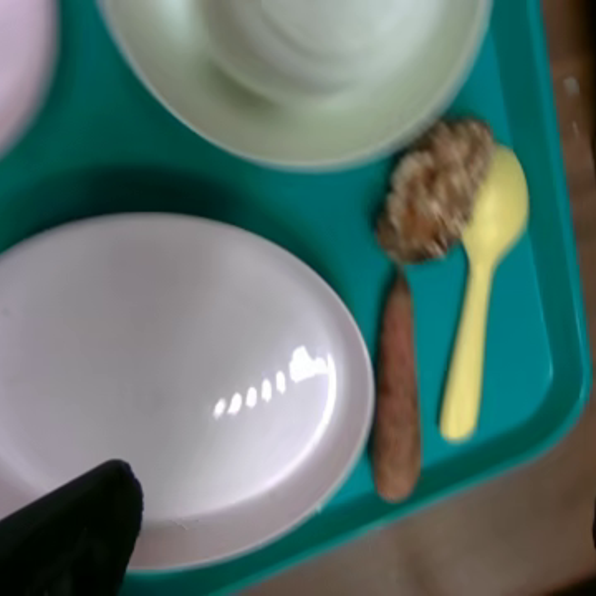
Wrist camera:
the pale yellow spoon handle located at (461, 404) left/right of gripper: Right
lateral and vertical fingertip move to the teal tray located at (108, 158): 10.0cm to the left, 3.0cm up
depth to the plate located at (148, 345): 24.0cm
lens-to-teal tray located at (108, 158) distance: 20.8cm
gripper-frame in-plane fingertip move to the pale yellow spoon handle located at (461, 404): 5.1cm to the right, 10.8cm down
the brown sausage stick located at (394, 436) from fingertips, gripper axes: 1.4cm to the right, 10.8cm down, 14.1cm forward
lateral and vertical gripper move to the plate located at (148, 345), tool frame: 9.8cm to the left, 5.2cm down
